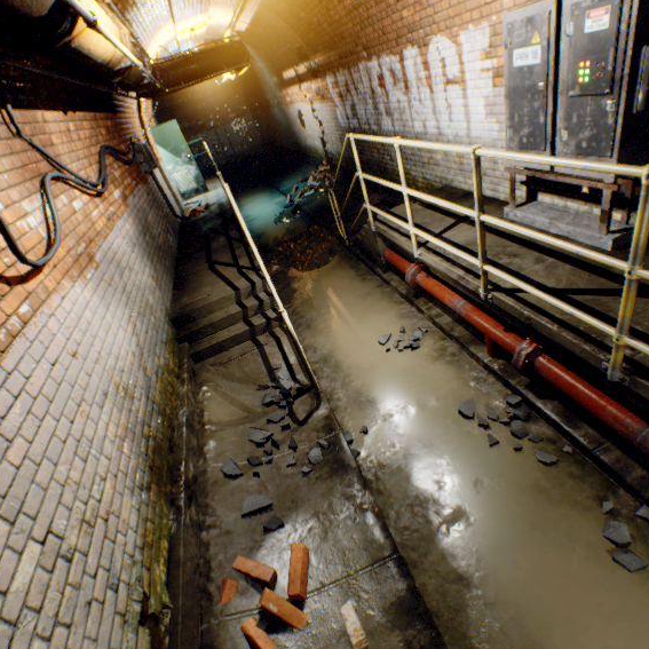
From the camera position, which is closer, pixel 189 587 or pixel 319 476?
pixel 189 587

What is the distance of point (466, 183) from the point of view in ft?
17.4

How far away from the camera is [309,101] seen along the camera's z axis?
10.2 metres

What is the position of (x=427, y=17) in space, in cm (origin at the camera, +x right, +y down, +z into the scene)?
(125, -372, 447)

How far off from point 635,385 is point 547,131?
7.85ft

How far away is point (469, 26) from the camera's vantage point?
397 centimetres

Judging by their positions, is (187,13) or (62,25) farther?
(187,13)

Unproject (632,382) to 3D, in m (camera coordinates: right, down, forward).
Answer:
(1.90, 0.36, 2.27)

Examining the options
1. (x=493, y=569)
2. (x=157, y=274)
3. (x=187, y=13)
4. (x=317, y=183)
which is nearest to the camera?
(x=493, y=569)

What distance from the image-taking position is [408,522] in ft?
9.56

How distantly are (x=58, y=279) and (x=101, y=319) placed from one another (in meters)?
0.49

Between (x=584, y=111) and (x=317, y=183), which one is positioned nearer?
(x=584, y=111)

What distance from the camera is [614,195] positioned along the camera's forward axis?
3.34m

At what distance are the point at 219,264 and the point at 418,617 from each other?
524 centimetres

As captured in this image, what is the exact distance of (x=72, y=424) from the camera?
7.10 ft

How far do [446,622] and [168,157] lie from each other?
12415mm

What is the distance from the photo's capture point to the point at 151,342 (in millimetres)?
3940

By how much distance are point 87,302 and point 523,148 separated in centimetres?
426

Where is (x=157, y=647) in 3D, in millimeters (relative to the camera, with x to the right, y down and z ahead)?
(-938, 1810, 2042)

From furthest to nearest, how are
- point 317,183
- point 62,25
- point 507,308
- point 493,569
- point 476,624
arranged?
point 317,183
point 507,308
point 493,569
point 476,624
point 62,25

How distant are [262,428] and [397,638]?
215 cm

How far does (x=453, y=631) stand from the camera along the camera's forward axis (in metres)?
2.31

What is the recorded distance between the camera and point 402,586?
247cm
